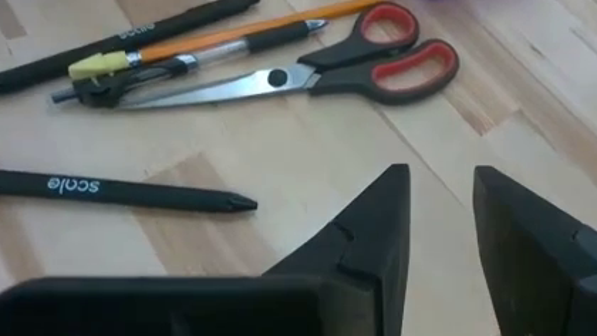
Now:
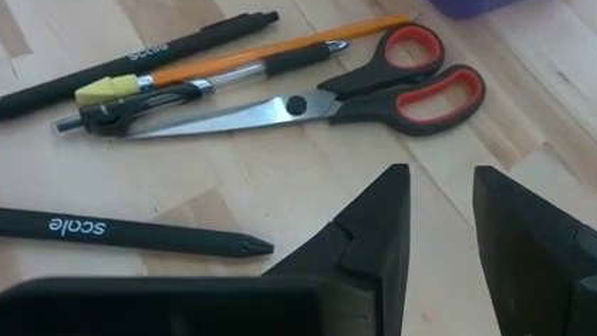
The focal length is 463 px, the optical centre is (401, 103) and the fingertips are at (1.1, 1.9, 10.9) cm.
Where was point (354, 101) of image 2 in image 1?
[332, 73]
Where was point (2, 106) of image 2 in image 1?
[0, 81]
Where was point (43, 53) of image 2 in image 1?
[36, 35]
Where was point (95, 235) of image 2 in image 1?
[91, 193]
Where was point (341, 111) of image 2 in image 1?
[320, 82]
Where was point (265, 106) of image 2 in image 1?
[247, 79]
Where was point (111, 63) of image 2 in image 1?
[102, 41]
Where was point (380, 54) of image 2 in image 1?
[357, 31]
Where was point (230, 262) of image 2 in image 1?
[217, 218]
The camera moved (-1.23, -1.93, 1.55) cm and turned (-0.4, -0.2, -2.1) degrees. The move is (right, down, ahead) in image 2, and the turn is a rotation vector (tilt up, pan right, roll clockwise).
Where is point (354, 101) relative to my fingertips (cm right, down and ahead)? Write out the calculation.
In image 1: (332, 73)
Lens distortion: small
Corrected for the turn = (332, 73) rotated by (0.4, 0.2, 2.1) degrees = (335, 67)
Shift in y = 67 - 101 = -34 px
Pixels from centre = 67 - 103 = -36 px
Depth = (focal length * move down - pixels from centre * move ahead) / shift = (463 * (-1.93) - (-36) * 1.55) / (-34) = (-893.59 - (-55.8)) / (-34) = -837.79 / (-34) = 24.6 cm
Right of the camera = (x - centre x) * depth / focal length = (354 - 401) * 24.6 / 463 = -2.5 cm
Down from the camera = (y - centre y) * depth / focal length = (101 - 103) * 24.6 / 463 = -0.1 cm
From the fingertips = (right, down, depth) - fingertips = (-2.5, -0.1, 24.6) - (1.1, 1.9, 10.9) = (-3.6, -2.0, 13.7) cm
Would closing now pinch that exact spot? no
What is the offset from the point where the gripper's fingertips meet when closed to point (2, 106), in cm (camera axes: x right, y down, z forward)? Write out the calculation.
In image 1: (0, 81)
Lens distortion: small
Corrected for the turn = (0, 81) rotated by (0.4, 0.2, 2.1) degrees = (4, 63)
Shift in y = 63 - 106 = -43 px
Pixels from centre = 63 - 103 = -40 px
Depth = (focal length * move down - pixels from centre * move ahead) / shift = (463 * (-1.93) - (-40) * 1.55) / (-43) = (-893.59 - (-62)) / (-43) = -831.59 / (-43) = 19.3 cm
Right of the camera ~ -16.9 cm
Down from the camera ~ 0.1 cm
From the fingertips = (right, down, depth) - fingertips = (-16.9, 0.1, 19.3) - (1.1, 1.9, 10.9) = (-18.0, -1.8, 8.4) cm
Would closing now pinch that exact spot? no
